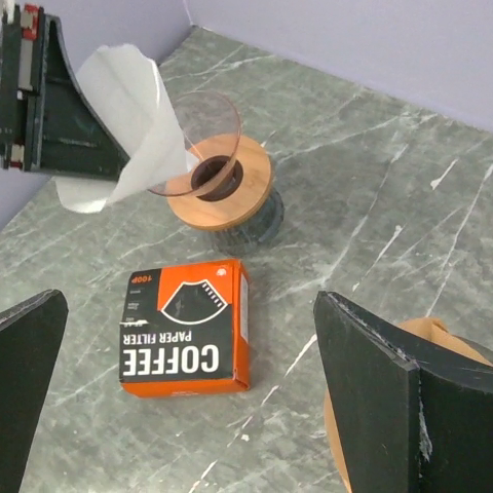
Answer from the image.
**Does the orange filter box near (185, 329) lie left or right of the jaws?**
left

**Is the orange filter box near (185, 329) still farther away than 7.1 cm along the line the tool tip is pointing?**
yep

